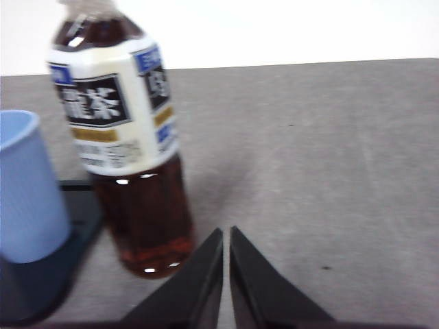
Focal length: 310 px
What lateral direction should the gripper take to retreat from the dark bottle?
Right.
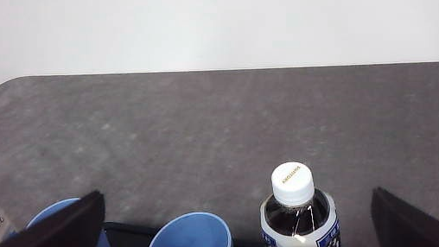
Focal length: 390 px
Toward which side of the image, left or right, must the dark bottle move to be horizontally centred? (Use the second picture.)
Left.
